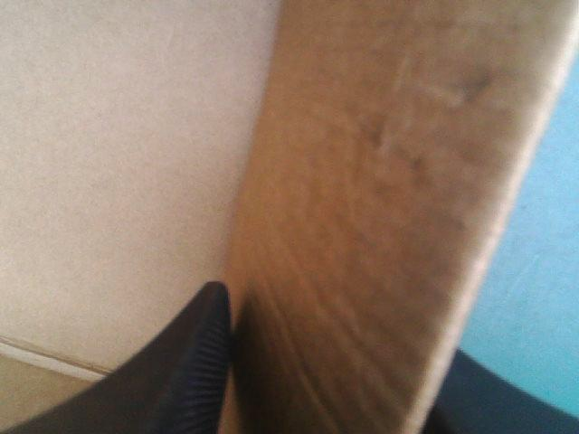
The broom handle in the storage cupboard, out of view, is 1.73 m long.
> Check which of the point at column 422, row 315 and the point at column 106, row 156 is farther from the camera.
I think the point at column 106, row 156.
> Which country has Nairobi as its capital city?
Kenya
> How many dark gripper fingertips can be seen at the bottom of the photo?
Two
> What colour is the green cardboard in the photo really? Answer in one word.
Brown
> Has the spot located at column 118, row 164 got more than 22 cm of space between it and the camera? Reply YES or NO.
NO
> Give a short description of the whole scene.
This is a close-up, partly blurry view of plain cardboard, with a wall or flap running up through the middle. Dark gripper tips show at the bottom edge, on either side of the cardboard. A blue surface is visible on the right.
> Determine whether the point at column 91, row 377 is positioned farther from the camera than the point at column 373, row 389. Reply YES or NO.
YES
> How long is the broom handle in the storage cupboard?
The broom handle is 1.73 m long.
